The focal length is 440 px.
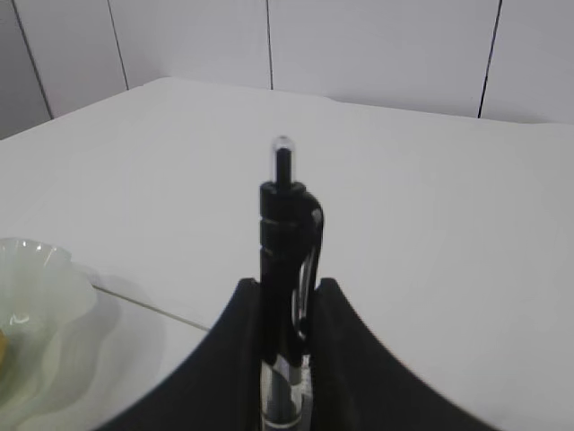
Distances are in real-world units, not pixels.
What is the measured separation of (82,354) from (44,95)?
1.16m

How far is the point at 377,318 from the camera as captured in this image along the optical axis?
14.23 inches

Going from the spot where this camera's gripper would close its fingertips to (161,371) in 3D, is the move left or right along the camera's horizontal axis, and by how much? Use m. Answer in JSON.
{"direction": "left", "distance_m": 0.092}

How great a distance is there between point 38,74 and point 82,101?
0.16 metres

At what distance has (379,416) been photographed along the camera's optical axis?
0.06 m

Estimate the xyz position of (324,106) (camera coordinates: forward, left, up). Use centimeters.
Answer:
(82.8, -6.7, 17.2)

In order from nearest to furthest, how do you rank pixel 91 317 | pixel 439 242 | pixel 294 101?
pixel 91 317
pixel 439 242
pixel 294 101

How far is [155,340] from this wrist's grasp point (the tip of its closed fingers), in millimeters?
268

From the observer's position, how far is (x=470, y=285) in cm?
39.3

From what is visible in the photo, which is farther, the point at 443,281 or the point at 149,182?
the point at 149,182

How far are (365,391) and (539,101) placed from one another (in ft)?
2.56

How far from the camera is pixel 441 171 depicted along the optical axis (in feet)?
1.91

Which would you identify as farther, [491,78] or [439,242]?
[491,78]

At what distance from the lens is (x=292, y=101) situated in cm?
86.0

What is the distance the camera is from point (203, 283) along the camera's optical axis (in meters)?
0.41

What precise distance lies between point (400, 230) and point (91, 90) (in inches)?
39.71

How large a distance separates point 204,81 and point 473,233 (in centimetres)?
72.3

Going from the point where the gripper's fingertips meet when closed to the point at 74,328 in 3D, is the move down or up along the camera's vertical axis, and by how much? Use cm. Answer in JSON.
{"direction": "down", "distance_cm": 6.4}

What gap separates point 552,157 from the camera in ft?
1.99

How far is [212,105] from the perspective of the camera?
856 millimetres

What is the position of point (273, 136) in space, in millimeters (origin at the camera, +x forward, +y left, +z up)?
(710, 25, 100)

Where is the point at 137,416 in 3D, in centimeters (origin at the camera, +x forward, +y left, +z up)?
(6.2, 2.1, -3.0)

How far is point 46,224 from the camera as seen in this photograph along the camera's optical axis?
507 millimetres

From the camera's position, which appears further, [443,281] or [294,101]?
[294,101]

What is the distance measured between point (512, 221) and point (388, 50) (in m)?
0.42

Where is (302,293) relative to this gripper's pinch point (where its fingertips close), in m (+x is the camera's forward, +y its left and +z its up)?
(-0.010, -0.005, 0.001)

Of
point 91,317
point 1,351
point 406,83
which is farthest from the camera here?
point 406,83
